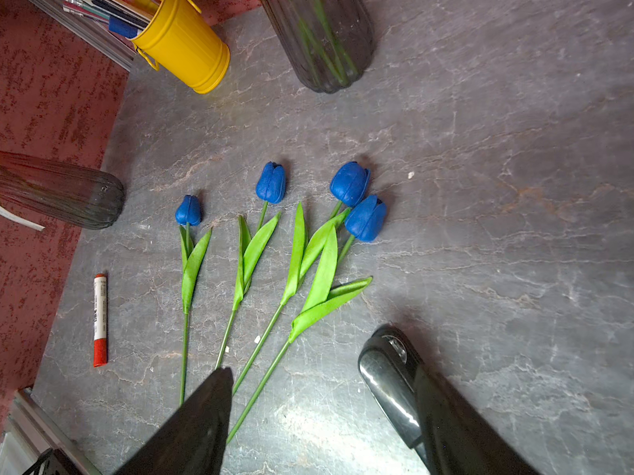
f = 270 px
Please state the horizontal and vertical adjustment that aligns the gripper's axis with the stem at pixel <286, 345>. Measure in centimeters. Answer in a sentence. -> To line the gripper up with the stem at pixel <286, 345> in its own frame, it should move 3.7 centimeters to the left and 14.0 centimeters down.
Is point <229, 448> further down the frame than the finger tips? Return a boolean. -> True.
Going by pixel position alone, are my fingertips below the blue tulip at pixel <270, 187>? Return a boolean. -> True.
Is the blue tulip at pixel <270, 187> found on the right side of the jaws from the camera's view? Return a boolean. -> False
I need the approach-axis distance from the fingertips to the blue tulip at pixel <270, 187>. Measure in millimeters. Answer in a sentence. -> To be level with the blue tulip at pixel <270, 187>, the gripper must still advance 237 millimeters.
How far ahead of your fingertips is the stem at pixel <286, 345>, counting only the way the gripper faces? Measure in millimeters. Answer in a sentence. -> Along the gripper's pointing direction, the stem at pixel <286, 345> lies ahead of the fingertips by 142 millimeters.
